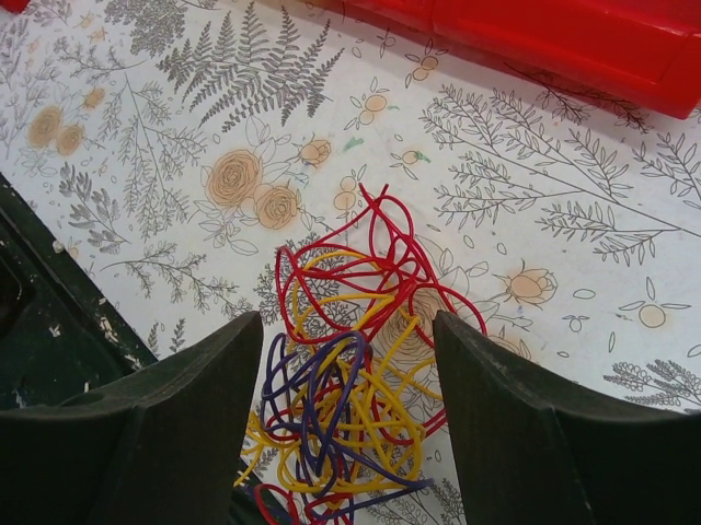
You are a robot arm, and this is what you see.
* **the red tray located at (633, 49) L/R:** Right
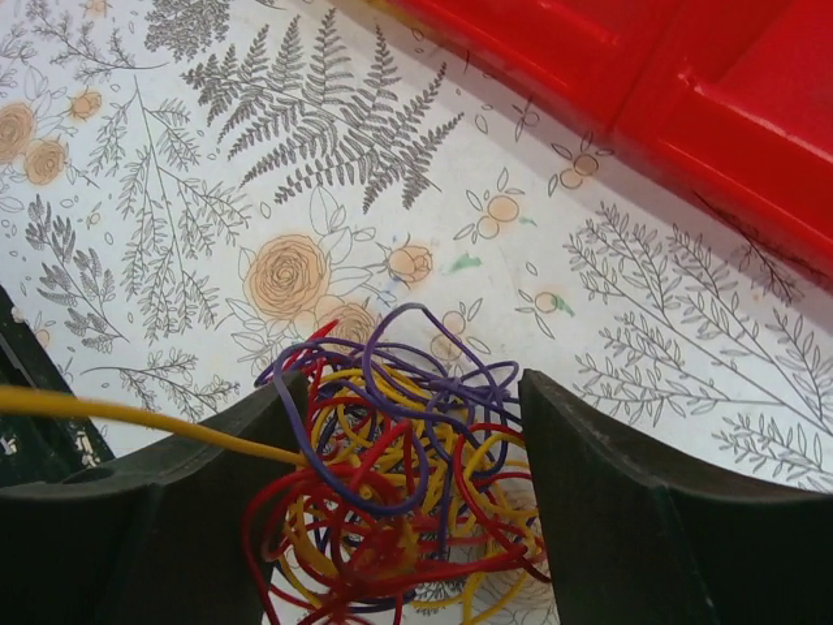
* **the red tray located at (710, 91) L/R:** Right
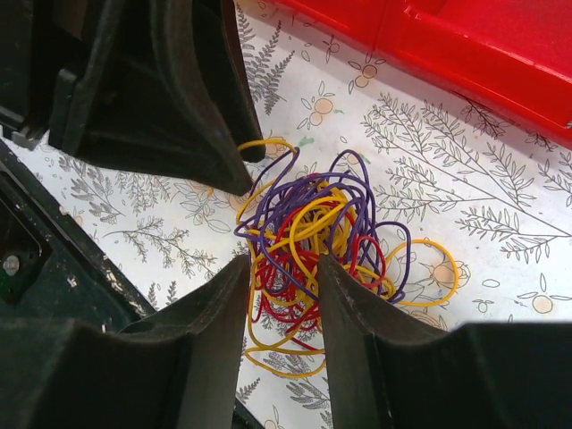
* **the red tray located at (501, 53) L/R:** Right
